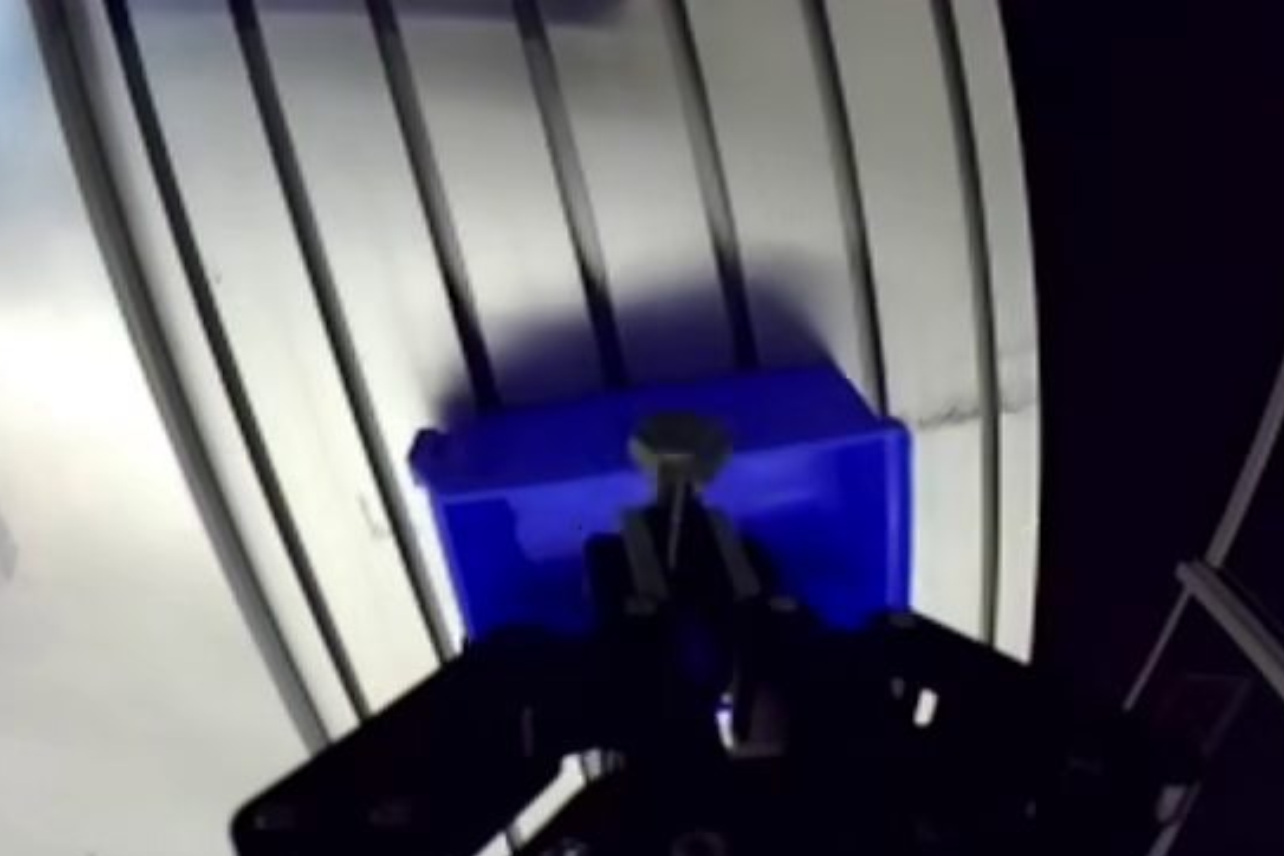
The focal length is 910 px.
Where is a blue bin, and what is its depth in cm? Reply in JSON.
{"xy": [530, 476], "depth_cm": 28.9}
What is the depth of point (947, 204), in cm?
30.3
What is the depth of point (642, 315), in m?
0.333
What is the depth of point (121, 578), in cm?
38.7
